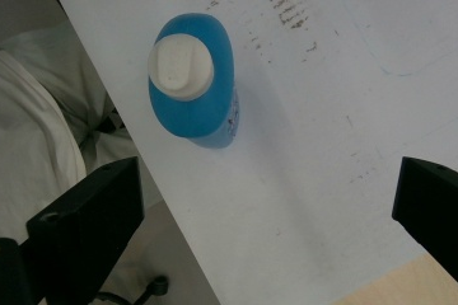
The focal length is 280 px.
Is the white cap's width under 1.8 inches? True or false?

True.

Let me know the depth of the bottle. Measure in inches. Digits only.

6

